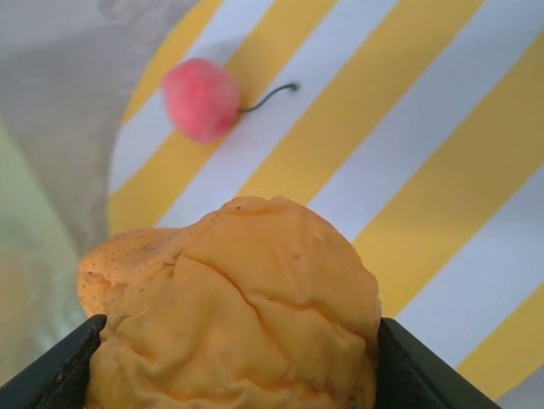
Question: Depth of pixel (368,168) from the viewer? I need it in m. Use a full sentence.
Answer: In this image, the depth of pixel (368,168) is roughly 0.212 meters.

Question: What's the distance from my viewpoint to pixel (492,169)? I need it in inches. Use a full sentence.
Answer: Looking through the camera, pixel (492,169) is about 7.5 inches away.

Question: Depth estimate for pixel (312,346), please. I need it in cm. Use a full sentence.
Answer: Seen from the camera, pixel (312,346) lies at a depth of 7.6 centimeters.

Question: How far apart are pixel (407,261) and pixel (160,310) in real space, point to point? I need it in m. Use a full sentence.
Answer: The distance separating pixel (407,261) and pixel (160,310) is roughly 0.143 meters.

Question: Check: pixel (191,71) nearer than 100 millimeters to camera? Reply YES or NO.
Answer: NO

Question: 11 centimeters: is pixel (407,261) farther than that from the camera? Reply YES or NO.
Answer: YES

